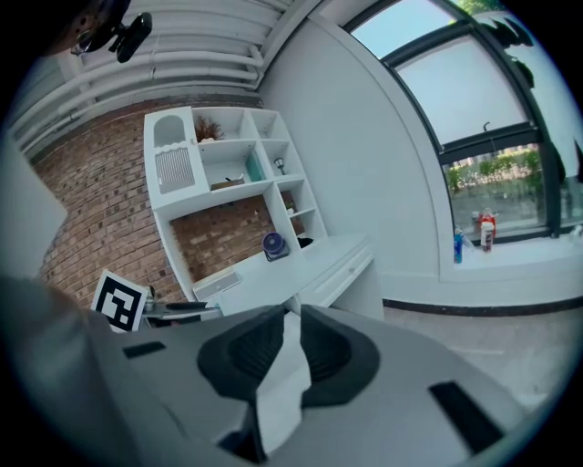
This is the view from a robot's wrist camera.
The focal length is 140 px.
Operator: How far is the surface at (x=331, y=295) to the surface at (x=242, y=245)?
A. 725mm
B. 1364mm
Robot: A
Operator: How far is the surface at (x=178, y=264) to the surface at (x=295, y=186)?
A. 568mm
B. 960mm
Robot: B
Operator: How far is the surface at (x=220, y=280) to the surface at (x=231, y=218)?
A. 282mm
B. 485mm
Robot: B
